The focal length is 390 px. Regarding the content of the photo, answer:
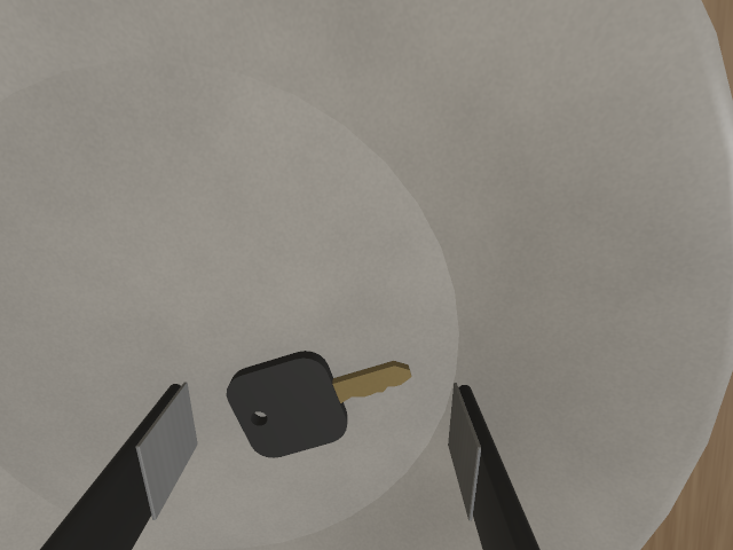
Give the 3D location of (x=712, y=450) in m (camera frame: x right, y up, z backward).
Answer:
(0.097, -0.049, -0.108)

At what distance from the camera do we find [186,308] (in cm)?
8.7

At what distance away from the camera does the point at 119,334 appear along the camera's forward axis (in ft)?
0.289

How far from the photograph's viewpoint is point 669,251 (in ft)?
0.224

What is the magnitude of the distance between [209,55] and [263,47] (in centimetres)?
1.0

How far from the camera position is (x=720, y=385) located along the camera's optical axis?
0.240 ft

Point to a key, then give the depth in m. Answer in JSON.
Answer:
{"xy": [301, 400], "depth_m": 0.091}

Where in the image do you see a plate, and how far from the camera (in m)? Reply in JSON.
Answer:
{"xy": [361, 246], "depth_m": 0.083}

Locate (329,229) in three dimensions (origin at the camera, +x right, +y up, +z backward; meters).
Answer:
(-0.008, 0.010, -0.082)

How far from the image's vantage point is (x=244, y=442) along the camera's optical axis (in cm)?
9.8

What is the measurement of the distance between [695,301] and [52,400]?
0.456ft

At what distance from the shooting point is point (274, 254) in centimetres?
8.3

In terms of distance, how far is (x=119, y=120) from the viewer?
0.243ft

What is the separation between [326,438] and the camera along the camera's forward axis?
0.310 feet
